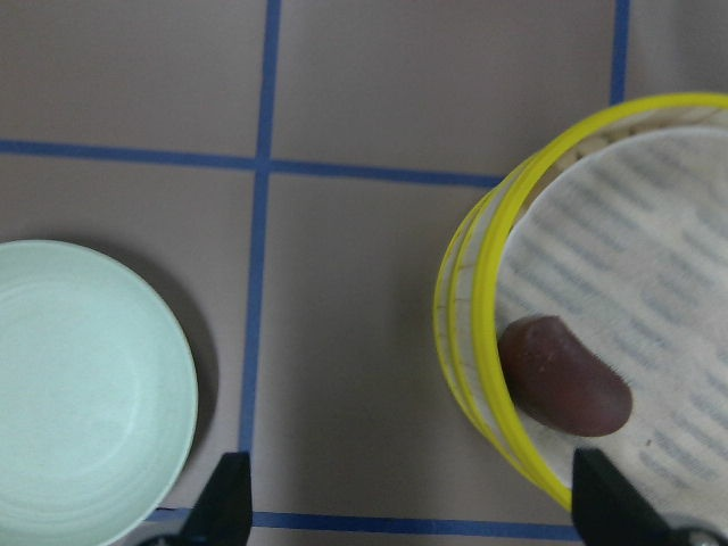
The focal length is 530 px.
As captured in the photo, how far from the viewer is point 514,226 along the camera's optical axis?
0.273 m

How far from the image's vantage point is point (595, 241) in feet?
0.924

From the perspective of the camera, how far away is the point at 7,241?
1.158 ft

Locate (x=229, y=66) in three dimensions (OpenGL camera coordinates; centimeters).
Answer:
(-9.7, 14.3, -36.5)

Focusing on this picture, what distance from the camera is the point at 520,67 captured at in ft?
1.228

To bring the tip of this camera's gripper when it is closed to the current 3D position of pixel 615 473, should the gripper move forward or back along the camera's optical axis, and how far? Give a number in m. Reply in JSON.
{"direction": "back", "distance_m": 0.030}

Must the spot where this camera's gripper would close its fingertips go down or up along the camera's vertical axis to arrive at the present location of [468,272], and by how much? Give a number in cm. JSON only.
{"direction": "up", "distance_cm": 5.8}

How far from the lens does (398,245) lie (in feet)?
1.199

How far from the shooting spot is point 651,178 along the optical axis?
0.932 feet

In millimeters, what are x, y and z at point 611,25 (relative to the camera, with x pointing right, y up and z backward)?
(175, 178, -379)

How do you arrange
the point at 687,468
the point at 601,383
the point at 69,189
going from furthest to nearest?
the point at 69,189, the point at 687,468, the point at 601,383

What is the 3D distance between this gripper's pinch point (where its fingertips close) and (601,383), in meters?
0.117

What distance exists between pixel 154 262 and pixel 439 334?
0.198 meters

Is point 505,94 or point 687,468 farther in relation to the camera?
point 505,94

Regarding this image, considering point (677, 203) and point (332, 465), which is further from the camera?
point (332, 465)

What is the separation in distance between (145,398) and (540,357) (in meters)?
0.257

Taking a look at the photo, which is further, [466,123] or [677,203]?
[466,123]

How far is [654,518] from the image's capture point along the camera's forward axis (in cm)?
11.2

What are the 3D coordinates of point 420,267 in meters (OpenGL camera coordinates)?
(0.036, 0.003, -0.365)

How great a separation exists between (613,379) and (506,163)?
18.5cm

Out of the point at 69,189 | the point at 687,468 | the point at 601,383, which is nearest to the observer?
the point at 601,383

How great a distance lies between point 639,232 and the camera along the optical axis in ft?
0.929

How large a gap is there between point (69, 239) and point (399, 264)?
224 mm

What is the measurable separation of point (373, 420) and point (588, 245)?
180 mm

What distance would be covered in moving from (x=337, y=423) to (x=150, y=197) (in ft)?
0.656

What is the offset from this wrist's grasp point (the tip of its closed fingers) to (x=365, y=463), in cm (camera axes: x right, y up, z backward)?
(-1.4, -7.2, -19.7)

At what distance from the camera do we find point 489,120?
37.2cm
